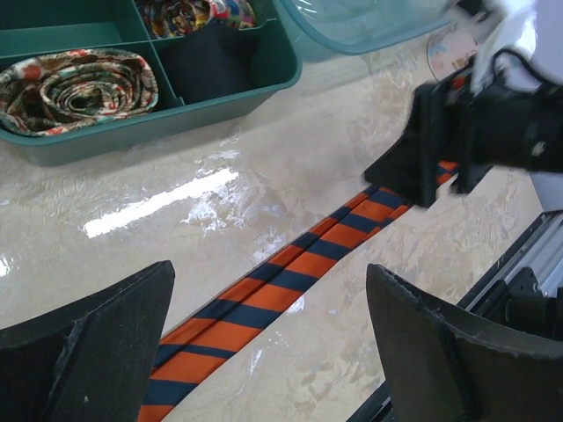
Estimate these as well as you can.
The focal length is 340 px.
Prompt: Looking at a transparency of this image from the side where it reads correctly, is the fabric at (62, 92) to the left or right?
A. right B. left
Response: B

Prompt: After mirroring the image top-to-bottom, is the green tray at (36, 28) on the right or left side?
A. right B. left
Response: B

